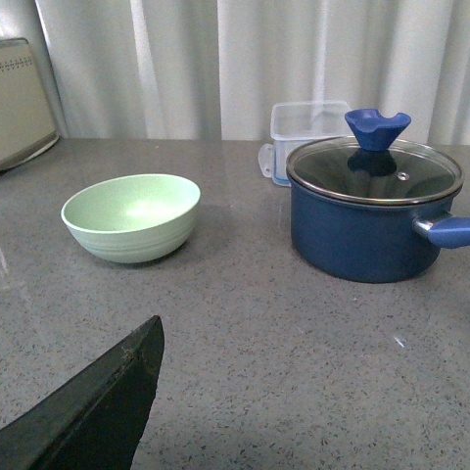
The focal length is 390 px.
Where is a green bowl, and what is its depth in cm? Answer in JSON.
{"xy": [137, 217], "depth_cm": 44.6}
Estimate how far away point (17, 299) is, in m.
0.34
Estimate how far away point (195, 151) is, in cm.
69.7
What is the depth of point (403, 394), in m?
0.26
